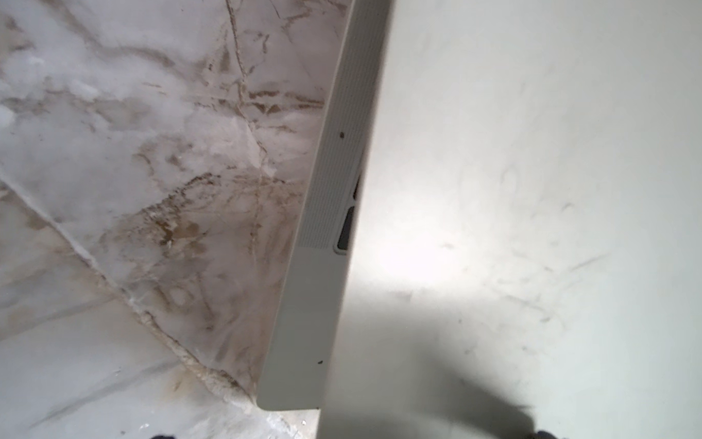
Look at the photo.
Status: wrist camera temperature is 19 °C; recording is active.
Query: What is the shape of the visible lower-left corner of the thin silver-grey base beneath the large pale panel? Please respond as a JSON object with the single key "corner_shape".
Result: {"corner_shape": "rounded"}
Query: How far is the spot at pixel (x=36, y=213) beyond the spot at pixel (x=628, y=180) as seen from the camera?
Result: 65 millimeters
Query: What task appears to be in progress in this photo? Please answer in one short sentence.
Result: The robot or operator appears to be opening or closing a laptop.
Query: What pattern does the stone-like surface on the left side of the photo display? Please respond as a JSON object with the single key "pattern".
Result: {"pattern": "marbled, with brown veins"}
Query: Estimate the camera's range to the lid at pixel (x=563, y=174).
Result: 79 millimeters
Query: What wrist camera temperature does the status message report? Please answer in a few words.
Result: 19 °C
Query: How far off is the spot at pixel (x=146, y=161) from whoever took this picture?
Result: 171 millimeters
